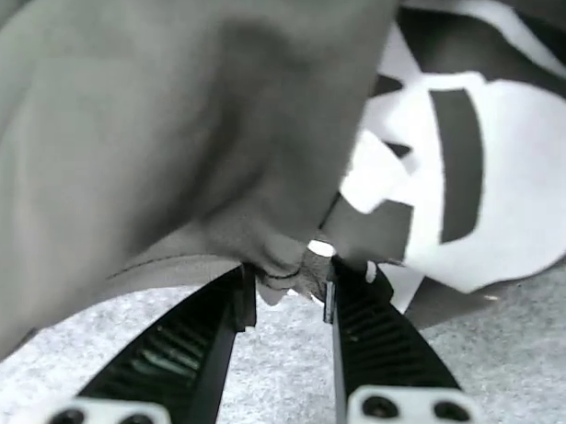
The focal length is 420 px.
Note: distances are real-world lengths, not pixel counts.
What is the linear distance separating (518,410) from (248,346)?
12.5 centimetres

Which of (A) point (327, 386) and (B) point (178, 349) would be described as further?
(A) point (327, 386)

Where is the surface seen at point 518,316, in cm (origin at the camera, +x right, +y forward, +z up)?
(8.9, 16.2, -4.0)

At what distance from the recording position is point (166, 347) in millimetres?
111

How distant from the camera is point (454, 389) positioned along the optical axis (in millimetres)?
96

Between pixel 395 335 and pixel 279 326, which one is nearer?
pixel 395 335

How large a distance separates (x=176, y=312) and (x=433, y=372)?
73mm

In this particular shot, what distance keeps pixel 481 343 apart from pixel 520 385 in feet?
0.111

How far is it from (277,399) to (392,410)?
111mm

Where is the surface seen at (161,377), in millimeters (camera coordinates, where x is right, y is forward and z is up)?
(-29, 101, -40)

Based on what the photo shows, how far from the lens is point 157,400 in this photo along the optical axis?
0.310 ft

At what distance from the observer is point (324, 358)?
176 millimetres

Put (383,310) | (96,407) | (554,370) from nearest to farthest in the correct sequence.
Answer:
(96,407) < (383,310) < (554,370)

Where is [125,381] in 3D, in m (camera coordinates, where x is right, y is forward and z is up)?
(-0.037, 0.099, -0.040)

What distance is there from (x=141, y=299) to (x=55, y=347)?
0.049 metres

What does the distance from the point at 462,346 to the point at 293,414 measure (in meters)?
0.082

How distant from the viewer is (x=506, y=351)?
6.73 inches

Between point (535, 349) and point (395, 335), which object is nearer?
point (395, 335)

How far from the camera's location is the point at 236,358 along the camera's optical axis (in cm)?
17.8

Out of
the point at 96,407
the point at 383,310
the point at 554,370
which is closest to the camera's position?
the point at 96,407

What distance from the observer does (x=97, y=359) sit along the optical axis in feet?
0.608

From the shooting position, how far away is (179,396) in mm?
95

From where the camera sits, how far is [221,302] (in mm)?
133
